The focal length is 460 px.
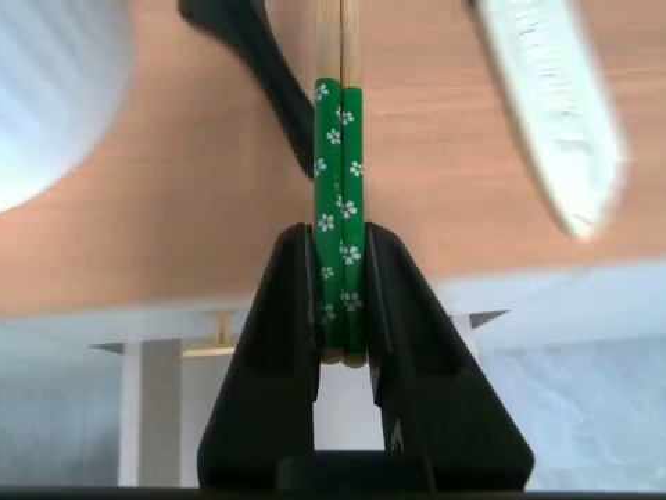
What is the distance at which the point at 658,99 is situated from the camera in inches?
9.63

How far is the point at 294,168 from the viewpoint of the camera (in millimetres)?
223

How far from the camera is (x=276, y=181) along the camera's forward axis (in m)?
0.22

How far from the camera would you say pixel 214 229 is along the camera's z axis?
8.29 inches

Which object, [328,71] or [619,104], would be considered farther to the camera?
[619,104]

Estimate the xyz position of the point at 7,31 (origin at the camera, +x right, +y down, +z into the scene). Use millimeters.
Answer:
(-137, -92, 181)

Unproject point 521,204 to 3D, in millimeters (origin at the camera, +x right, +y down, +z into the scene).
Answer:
(88, -21, 220)

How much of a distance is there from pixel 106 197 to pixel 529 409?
0.90 metres

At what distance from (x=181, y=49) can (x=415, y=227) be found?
16.3 centimetres

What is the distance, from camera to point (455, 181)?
0.22 m

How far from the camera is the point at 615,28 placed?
10.17 inches

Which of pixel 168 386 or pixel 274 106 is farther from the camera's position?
pixel 168 386

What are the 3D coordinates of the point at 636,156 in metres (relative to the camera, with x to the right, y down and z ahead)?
(0.150, -0.047, 0.234)

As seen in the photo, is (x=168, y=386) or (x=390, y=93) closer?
(x=390, y=93)

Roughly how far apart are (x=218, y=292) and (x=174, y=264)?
0.03 metres

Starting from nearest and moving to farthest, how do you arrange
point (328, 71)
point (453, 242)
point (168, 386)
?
point (328, 71) → point (453, 242) → point (168, 386)

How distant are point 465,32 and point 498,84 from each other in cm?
3.5

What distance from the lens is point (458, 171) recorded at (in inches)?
8.78

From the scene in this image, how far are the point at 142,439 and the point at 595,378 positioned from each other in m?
0.84

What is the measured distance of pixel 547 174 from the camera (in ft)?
0.74

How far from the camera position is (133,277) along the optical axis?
0.663 ft

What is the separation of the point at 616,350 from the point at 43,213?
103.3cm

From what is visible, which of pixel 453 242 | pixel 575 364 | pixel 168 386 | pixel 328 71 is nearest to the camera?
pixel 328 71
